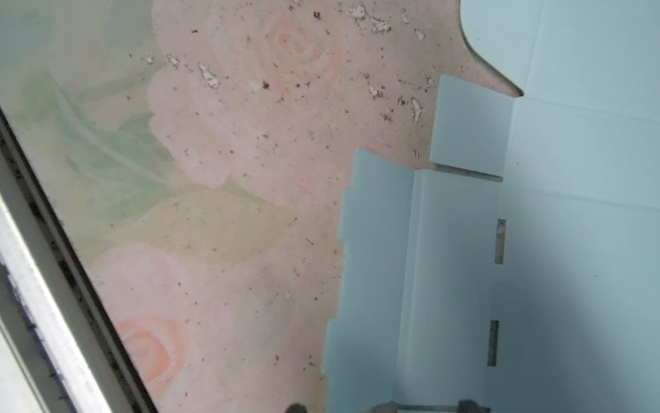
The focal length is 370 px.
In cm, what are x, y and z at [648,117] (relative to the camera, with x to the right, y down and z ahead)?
(16.0, -4.2, 16.6)

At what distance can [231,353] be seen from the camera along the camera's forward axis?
15.5 centimetres

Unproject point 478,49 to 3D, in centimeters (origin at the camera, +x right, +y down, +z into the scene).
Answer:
(7.5, -7.3, 17.6)

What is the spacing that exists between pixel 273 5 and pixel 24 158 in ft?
0.371

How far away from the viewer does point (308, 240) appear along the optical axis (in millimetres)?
161

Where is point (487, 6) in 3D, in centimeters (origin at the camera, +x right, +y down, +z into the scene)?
(8.0, -9.4, 17.8)

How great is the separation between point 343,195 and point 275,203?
0.029 metres

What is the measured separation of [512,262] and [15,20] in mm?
227

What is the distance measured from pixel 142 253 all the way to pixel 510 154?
0.168 metres

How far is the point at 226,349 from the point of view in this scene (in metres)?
0.155

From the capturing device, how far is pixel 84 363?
0.495 feet

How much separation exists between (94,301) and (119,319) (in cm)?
1.1

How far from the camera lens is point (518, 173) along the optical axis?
172mm

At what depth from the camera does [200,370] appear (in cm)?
15.4

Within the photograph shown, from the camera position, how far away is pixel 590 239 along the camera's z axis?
6.71 inches

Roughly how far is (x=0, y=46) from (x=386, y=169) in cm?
15.5

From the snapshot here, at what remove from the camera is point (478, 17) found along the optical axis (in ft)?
0.581

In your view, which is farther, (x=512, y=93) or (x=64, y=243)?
(x=512, y=93)

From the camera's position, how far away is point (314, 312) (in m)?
0.159
